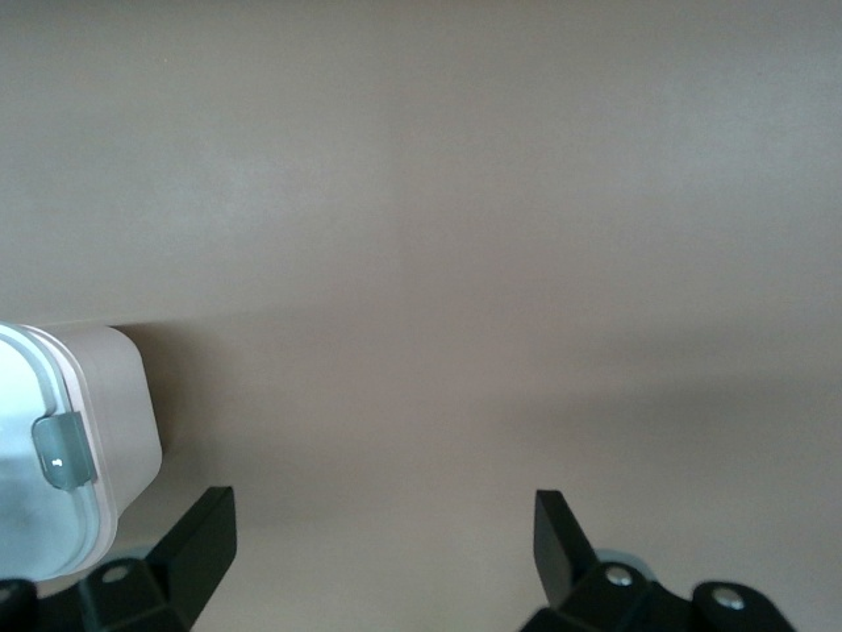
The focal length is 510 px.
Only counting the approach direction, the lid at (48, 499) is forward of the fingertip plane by 26.6cm.
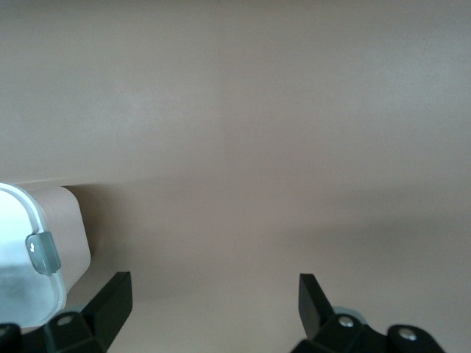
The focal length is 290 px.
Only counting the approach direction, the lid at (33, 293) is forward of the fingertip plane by 26.7cm.
